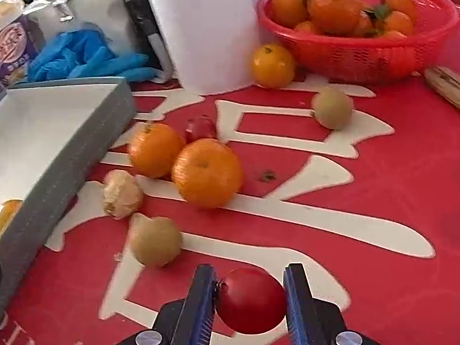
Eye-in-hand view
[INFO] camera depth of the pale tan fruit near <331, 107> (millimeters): 209
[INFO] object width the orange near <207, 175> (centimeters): 3.7
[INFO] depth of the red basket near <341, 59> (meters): 0.222
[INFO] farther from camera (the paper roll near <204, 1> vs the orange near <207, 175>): paper roll
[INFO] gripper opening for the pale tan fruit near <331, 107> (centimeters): 2.8
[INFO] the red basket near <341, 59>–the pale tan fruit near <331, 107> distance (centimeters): 4.1
